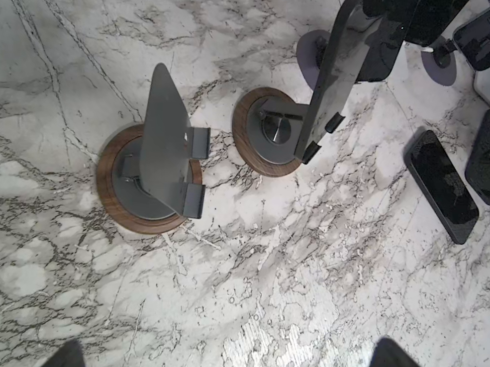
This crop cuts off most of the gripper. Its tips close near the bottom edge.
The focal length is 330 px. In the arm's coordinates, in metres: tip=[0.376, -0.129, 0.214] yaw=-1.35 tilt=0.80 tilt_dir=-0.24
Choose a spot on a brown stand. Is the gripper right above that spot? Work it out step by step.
Brown stand: pixel (144, 226)
Going straight down, the gripper lands at: (120, 290)
Error right in the image ≈ 0.017 m
Error up in the image ≈ 0.048 m
Image right, in the arm's axes = (cos(yaw), sin(yaw)) = (cos(-1.35), sin(-1.35)) = (0.219, -0.976)
Image up, in the arm's axes = (-sin(yaw), cos(yaw)) = (0.976, 0.219)
Move = error right · image right + error up · image up = 0.017 · (0.219, -0.976) + 0.048 · (0.976, 0.219) = (0.051, -0.006) m
Goal = tip + move = (0.376, -0.129) + (0.051, -0.006) = (0.427, -0.135) m
Length of the move = √(0.051² + (-0.006)²) = 0.051 m
Lined up (within 0.02 m)? 0.051 ≥ 0.02, so no
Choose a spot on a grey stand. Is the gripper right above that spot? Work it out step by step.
Grey stand: pixel (154, 187)
Going straight down, the gripper lands at: (120, 290)
Error right in the image ≈ -0.002 m
Error up in the image ≈ 0.061 m
Image right, in the arm's axes = (cos(yaw), sin(yaw)) = (cos(-1.35), sin(-1.35)) = (0.219, -0.976)
Image up, in the arm's axes = (-sin(yaw), cos(yaw)) = (0.976, 0.219)
Move = error right · image right + error up · image up = -0.002 · (0.219, -0.976) + 0.061 · (0.976, 0.219) = (0.059, 0.015) m
Goal = tip + move = (0.376, -0.129) + (0.059, 0.015) = (0.435, -0.114) m
Length of the move = √(0.059² + 0.015²) = 0.061 m
Lined up (within 0.02 m)? 0.061 ≥ 0.02, so no
